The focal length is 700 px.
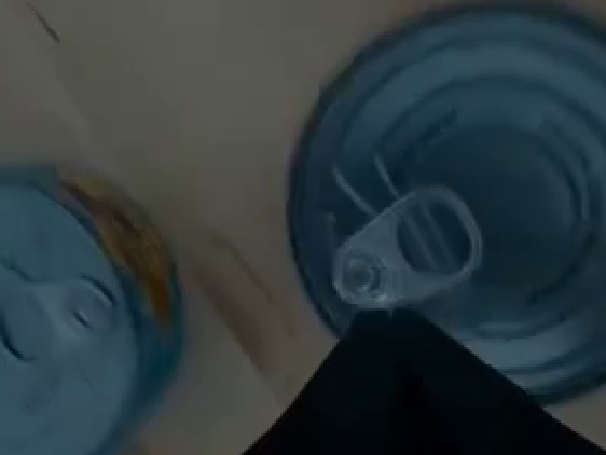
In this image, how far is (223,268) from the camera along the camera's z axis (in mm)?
188

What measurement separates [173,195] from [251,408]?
62 mm

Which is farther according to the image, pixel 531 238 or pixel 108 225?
pixel 108 225

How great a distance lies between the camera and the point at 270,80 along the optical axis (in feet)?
0.584

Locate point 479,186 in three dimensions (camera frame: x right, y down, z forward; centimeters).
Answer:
(3.6, -0.8, 14.1)

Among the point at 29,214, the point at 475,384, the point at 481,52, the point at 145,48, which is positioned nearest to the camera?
the point at 475,384

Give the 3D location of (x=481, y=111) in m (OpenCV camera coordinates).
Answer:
(0.036, -0.023, 0.138)

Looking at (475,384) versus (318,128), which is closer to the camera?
(475,384)

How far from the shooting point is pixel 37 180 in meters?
0.169

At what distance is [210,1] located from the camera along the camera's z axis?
0.584ft

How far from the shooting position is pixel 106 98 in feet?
0.616

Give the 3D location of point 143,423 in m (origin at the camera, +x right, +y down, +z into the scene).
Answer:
(-0.045, 0.055, 0.200)

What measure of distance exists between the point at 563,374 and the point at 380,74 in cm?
7.1

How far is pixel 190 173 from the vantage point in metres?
0.186

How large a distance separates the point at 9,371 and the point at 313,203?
8.5 cm

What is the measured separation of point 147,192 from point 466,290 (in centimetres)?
9.1

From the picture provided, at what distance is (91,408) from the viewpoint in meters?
0.165

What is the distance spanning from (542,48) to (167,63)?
9.6cm

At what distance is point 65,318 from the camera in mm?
164

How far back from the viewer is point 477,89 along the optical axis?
13.8cm

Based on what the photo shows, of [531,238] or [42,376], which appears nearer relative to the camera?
[531,238]

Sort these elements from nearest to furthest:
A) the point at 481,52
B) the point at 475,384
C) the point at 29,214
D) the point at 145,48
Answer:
1. the point at 475,384
2. the point at 481,52
3. the point at 29,214
4. the point at 145,48

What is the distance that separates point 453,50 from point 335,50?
0.143ft
